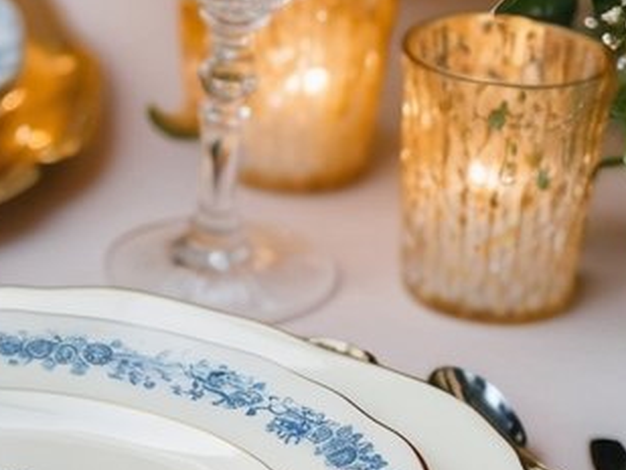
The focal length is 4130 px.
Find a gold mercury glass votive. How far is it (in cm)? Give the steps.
Pixel: (497, 161)
Opposite edges: (485, 321), (509, 17)
Apparent size = √((509 − 485)² + (321 − 17)²) = 305 px
Real size ≈ 8.9 cm
Depth = focal length × real size / apparent size = 4130 × 8.9 / 305 = 120.5 cm
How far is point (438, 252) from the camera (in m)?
1.215
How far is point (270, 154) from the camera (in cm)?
130.7
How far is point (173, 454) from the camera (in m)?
1.068
